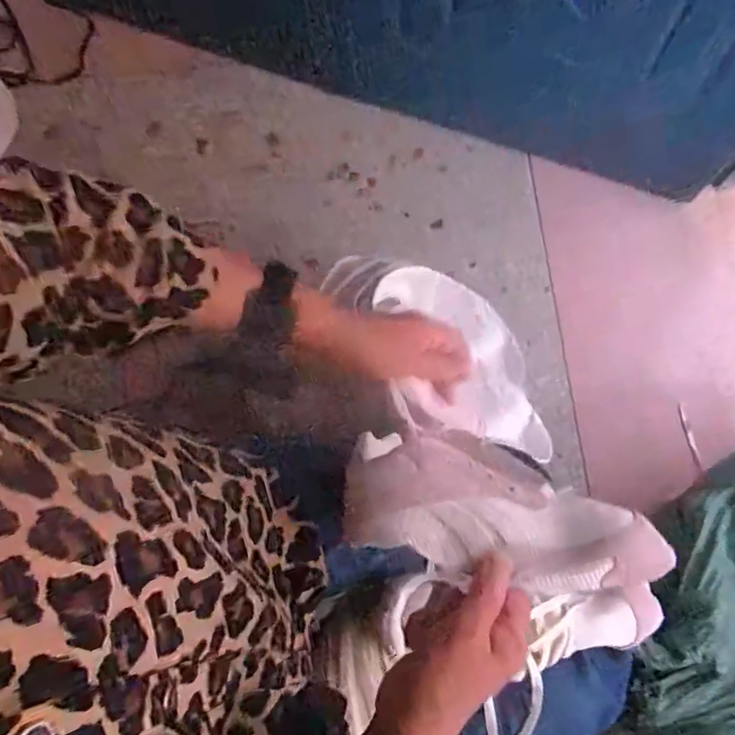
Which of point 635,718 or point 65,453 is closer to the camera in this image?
point 65,453

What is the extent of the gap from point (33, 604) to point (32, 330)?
0.183m

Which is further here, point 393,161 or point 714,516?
point 393,161

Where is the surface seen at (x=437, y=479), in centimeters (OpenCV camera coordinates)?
(4.7, 7.4, 37.4)

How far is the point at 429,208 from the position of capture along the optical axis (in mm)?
1020

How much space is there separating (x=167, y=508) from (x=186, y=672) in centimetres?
8.1

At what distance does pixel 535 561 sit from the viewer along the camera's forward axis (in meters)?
0.341

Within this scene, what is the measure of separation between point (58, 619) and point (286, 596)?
0.849ft

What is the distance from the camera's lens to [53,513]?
9.09 inches

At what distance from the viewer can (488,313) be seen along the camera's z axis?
2.481ft

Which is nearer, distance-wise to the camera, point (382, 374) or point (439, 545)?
point (439, 545)

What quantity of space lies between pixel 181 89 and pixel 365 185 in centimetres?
37.7

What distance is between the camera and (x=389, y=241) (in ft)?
3.388

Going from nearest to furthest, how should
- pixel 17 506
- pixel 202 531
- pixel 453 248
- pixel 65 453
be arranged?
pixel 17 506, pixel 65 453, pixel 202 531, pixel 453 248

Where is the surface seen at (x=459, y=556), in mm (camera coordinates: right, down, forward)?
(58, 117, 348)

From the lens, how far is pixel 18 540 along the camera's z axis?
0.215 meters

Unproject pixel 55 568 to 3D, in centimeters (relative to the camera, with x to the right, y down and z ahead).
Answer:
(-11.1, 7.3, 22.2)

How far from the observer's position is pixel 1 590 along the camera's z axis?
8.08 inches

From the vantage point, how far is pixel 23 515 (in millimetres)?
220

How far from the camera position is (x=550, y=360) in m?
0.962

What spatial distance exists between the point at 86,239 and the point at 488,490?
0.285 meters

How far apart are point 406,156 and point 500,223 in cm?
21.5

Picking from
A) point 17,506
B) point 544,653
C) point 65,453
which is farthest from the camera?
point 544,653
